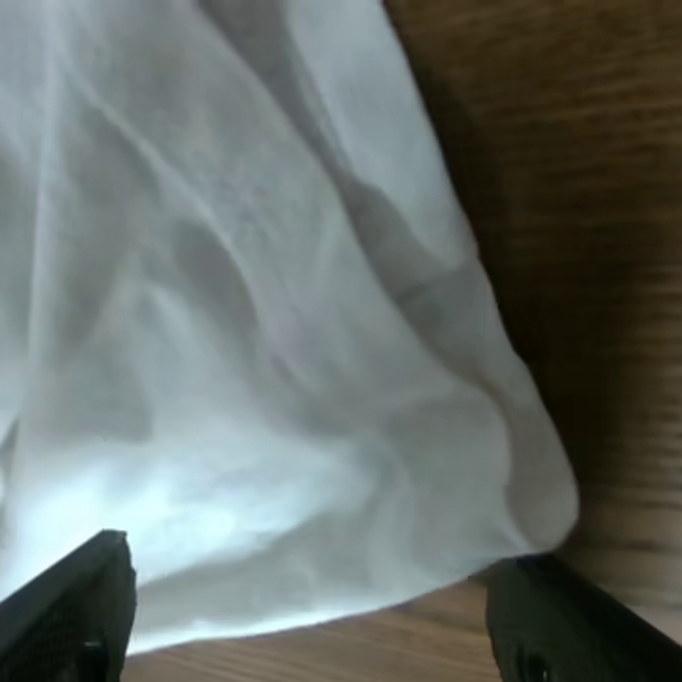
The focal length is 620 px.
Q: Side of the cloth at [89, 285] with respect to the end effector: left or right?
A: left
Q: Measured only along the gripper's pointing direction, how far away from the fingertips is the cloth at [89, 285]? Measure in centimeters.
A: about 3.5 cm
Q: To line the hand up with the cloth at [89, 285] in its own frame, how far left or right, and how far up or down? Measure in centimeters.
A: left 4.1 cm, up 3.3 cm
